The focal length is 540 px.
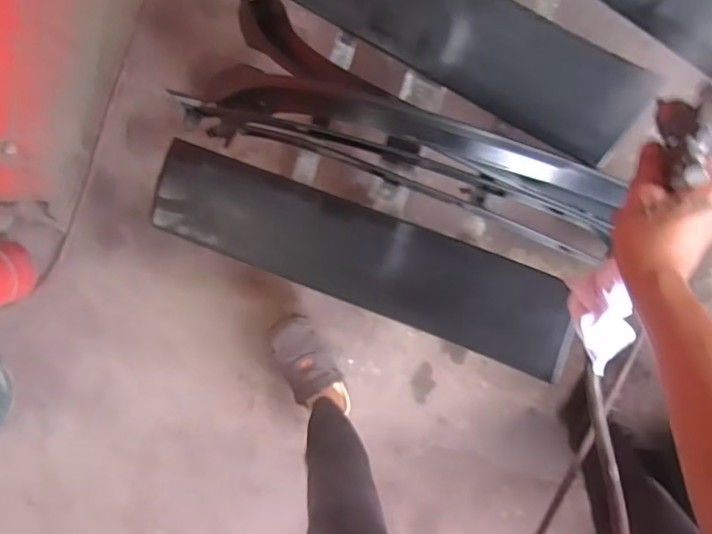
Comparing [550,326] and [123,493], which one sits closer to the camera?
[550,326]

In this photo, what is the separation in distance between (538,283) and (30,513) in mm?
1236

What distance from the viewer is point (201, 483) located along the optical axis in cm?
123.7

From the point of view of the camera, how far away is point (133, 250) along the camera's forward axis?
1.169 meters

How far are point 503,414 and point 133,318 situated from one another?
0.806 meters

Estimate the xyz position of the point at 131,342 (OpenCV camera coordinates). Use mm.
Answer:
(-483, 163, 1192)

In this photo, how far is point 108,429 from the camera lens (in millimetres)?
1214

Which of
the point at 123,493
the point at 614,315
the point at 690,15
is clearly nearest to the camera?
the point at 614,315

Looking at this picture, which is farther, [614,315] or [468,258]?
[468,258]

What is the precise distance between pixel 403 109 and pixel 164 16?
637 mm

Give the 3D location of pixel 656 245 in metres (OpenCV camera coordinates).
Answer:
(0.231, -0.017, 0.411)

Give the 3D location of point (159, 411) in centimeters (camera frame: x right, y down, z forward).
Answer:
(-43.2, 31.9, 121.5)

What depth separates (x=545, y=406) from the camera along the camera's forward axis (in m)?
1.082

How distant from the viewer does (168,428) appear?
1222 mm

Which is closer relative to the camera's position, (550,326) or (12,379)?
(550,326)

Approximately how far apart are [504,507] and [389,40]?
0.946m

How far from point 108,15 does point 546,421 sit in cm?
119.7

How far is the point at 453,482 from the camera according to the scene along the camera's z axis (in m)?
1.145

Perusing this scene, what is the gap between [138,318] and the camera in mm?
1186

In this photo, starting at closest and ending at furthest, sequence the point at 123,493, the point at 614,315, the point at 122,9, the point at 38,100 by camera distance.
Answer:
the point at 614,315, the point at 38,100, the point at 122,9, the point at 123,493

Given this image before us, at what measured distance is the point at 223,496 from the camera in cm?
123.1

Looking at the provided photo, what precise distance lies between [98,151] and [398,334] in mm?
716

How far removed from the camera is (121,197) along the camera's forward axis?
1.147 meters
